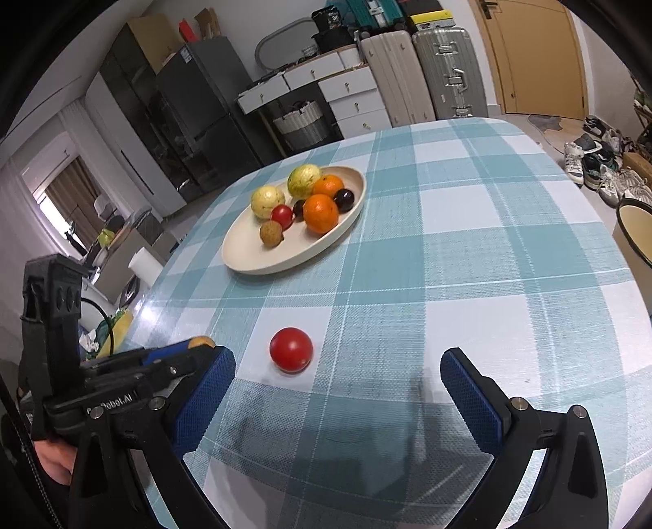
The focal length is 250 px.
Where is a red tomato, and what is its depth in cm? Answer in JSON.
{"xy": [290, 350], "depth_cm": 16.2}
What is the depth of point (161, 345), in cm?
27.1
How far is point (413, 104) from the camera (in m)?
1.221
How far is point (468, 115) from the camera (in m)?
1.135
